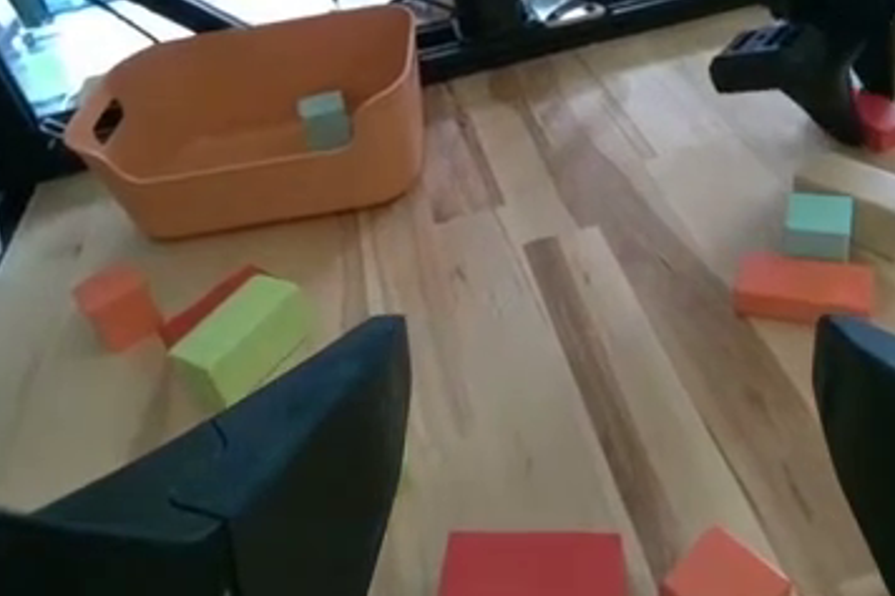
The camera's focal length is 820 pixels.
With respect to the gripper, is the blue block near (x=815, y=209) located on the left or on the right?
right
How far must I push the gripper forward so the fingertips line up with the orange block near (x=788, y=290)? Roughly is fine.
approx. 0.24 m
How far off are the gripper fingertips from the red block near (x=531, y=584)? Roughly is fine.
approx. 0.19 m
What's the left-right separation from the fingertips to the orange block near (x=788, y=290)? Roughly is fine.
right by 0.10 m
how far forward must the claw go to be level with the blue block near (x=815, y=209)
Roughly is fine.
approx. 0.27 m
